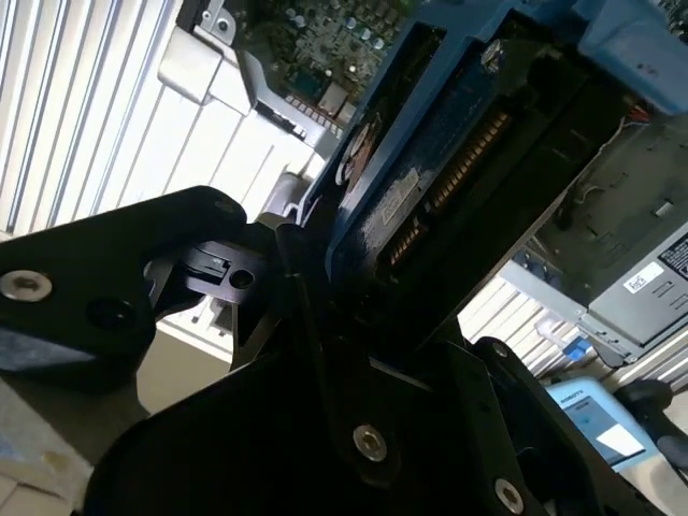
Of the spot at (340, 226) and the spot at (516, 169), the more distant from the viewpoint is the spot at (340, 226).
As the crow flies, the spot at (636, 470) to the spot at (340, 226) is 1.100 metres.
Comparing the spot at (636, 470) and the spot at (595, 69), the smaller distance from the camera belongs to the spot at (595, 69).
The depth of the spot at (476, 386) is 0.089 metres.
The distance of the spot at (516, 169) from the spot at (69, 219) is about 0.552 metres.
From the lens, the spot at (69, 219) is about 0.498 metres away.
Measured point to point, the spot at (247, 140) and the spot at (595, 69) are 0.404 metres apart.
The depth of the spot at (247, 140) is 0.439 metres.
